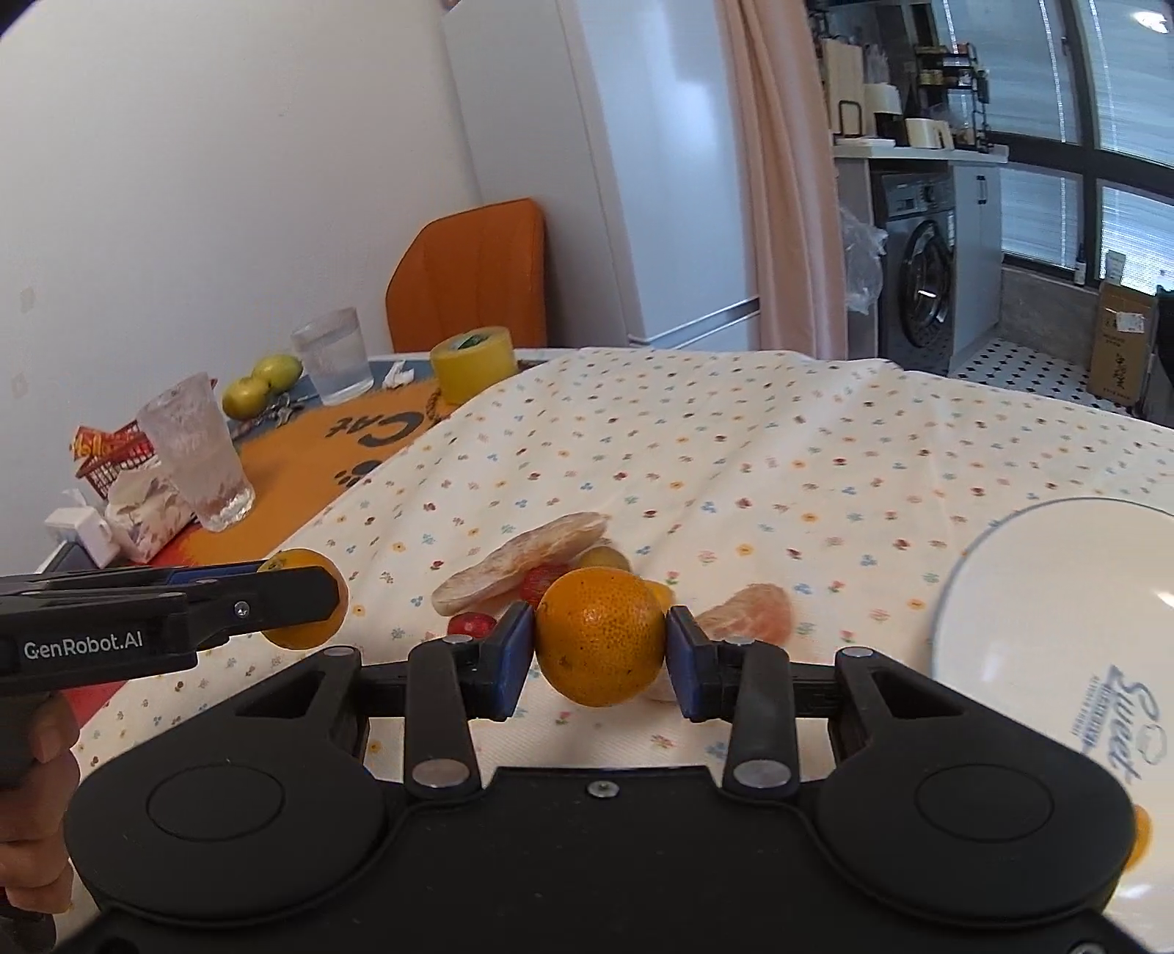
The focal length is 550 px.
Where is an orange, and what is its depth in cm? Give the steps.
Pixel: (596, 621)
Edge pixels: (599, 567), (599, 706)
Size in the image = 706 - 567 = 139 px
True size ~ 3.6 cm
Distance from the camera = focal length * true size / size in the image = 550 * 3.6 / 139 = 14.2 cm
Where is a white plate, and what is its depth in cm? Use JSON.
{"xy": [1057, 610], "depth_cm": 17.0}
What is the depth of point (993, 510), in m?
0.25
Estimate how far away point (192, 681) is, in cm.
24.3
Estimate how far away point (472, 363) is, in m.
0.48
